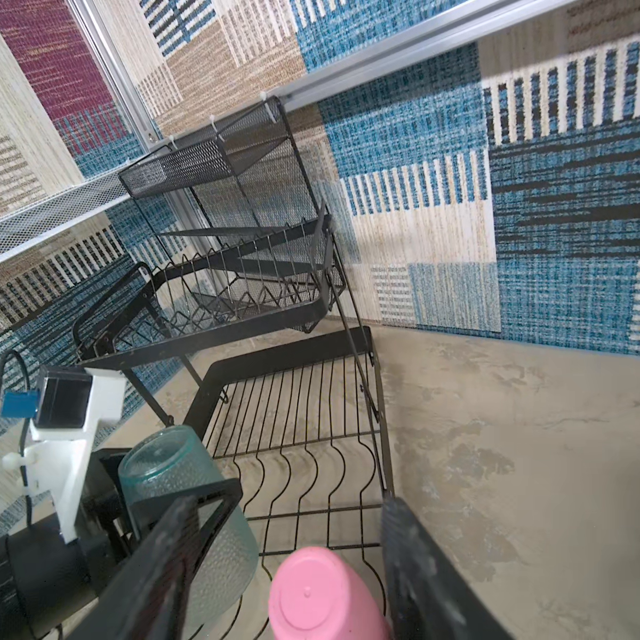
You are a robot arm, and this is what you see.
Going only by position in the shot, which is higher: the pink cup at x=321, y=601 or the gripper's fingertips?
the gripper's fingertips
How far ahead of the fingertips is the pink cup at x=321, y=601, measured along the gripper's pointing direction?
7.2 centimetres
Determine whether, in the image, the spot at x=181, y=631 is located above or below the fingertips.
below
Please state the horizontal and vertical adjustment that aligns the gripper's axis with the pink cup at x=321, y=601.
right by 2.0 centimetres, then down by 17.4 centimetres
